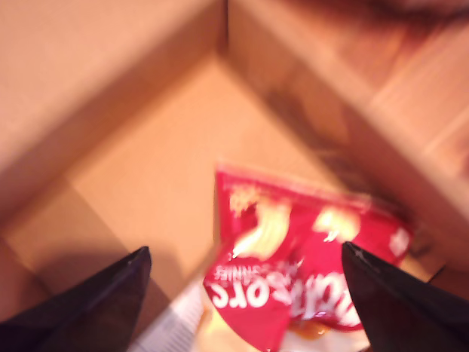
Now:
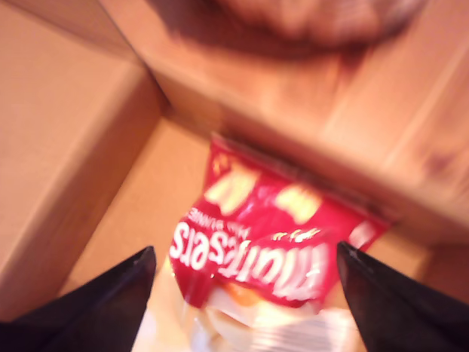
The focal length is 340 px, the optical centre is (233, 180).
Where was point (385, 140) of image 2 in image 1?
[434, 124]
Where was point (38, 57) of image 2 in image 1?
out of view
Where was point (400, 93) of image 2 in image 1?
[459, 80]
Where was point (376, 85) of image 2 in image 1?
[437, 66]
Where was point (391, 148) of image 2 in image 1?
[438, 134]
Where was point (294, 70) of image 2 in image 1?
[356, 29]
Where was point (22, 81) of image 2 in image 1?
out of view
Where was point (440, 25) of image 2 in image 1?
out of view
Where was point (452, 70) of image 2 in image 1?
out of view
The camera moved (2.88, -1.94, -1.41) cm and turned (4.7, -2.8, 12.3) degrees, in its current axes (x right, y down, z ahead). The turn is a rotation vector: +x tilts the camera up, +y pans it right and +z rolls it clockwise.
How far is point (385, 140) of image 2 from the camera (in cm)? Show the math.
Match in image 1: (434, 124)
Lens distortion: small
With the camera's turn undone = (434, 124) rotated by (-4.7, 2.8, -12.3) degrees = (440, 107)
Disparity in x = 440 − 385 = 55 px
Pixels from centre = 440 − 233 = 207 px
Depth = (focal length × move right − pixels from centre × move ahead) / disparity = (340 × 2.88 − 207 × (-1.41)) / 55 = (979.2 − (-291.87)) / 55 = 1271.07 / 55 = 23.1 cm
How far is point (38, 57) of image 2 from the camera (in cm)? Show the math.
Match in image 1: out of view, so can't triangulate
Depth ≈ 20.3 cm
